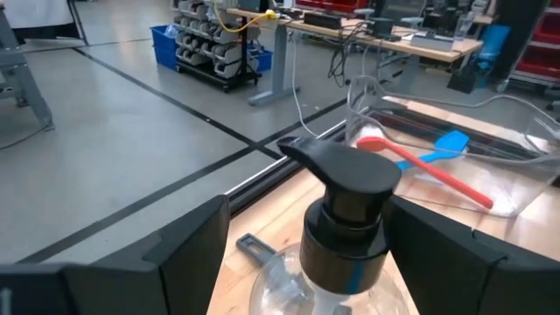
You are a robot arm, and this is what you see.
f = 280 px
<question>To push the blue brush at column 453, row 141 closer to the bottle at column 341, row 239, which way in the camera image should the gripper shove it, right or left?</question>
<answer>Left</answer>
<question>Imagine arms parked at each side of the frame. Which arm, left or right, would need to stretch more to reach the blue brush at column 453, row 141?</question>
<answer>Left</answer>
